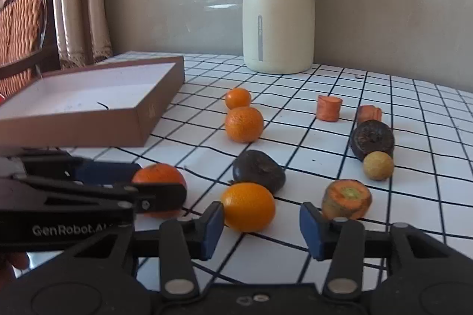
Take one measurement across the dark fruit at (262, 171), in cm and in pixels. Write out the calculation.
True size ≈ 4.2 cm
Edge pixels: (233, 162), (285, 178)
Size in pixels = √((285 − 233)² + (178 − 162)²) = 54 px
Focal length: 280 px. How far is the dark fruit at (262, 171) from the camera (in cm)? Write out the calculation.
Distance from the camera = focal length × true size / size in pixels = 280 × 4.2 / 54 = 21.8 cm
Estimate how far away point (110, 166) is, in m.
0.181
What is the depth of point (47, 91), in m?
0.446
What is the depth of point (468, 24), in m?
0.395
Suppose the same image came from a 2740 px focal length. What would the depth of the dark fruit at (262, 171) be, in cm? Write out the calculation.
Distance from the camera = focal length × true size / size in pixels = 2740 × 4.2 / 54 = 213.1 cm
